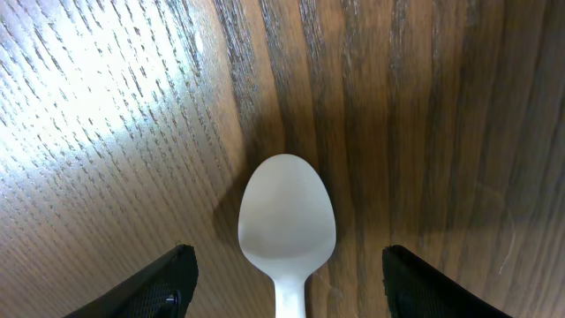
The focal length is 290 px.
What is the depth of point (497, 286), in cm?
12.4
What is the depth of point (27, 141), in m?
0.09
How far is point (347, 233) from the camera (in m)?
0.11
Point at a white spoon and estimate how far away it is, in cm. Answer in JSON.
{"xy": [287, 221], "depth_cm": 9.4}
